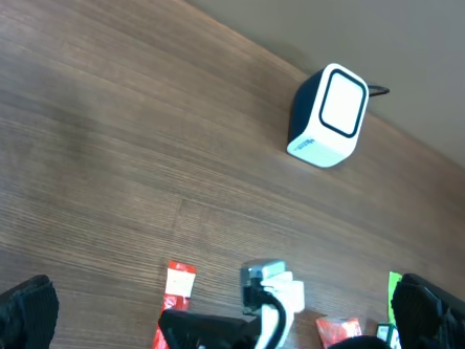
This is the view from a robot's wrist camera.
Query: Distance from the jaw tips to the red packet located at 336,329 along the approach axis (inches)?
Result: about 8.4 inches
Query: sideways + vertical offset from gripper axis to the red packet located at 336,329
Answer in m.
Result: right 0.133 metres and down 0.276 metres
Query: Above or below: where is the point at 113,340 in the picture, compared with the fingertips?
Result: below
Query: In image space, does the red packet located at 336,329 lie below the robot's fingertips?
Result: yes
